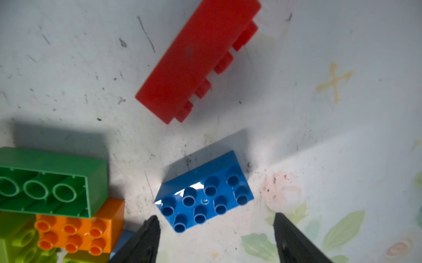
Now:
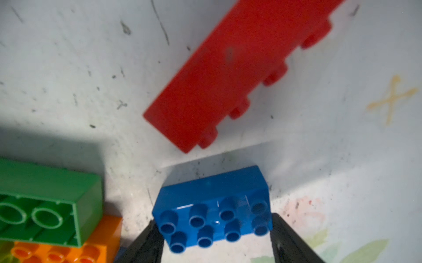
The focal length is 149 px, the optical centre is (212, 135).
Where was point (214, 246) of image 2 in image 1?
[207, 224]
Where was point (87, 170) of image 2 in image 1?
[95, 157]
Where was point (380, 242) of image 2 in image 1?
[357, 213]
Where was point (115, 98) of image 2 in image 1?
[116, 95]
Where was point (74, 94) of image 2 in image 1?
[85, 94]
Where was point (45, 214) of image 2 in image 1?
[63, 189]
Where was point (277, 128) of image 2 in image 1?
[246, 111]
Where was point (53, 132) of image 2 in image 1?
[68, 126]
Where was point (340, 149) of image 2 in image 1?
[301, 126]
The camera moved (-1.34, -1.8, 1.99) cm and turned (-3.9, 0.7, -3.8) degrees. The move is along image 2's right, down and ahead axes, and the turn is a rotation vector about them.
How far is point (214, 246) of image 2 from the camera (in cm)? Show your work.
In image 1: (207, 224)
Lens distortion: small, but non-square pixels can throw off triangulation
Estimated depth ≈ 12.3 cm
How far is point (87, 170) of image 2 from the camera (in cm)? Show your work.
In image 1: (95, 157)
Lens distortion: small
Without the rotation = (95, 157) rotated by (3.9, -0.7, 3.8) degrees = (92, 139)
Disparity in y = 139 - 170 = -31 px
Pixels from centre = 139 - 135 = 4 px
Depth = (focal length · move down - pixels from centre · move ahead) / disparity = (149 · (-1.8) - 4 · 1.99) / (-31) = (-268.2 - 7.96) / (-31) = -276.16 / (-31) = 8.9 cm
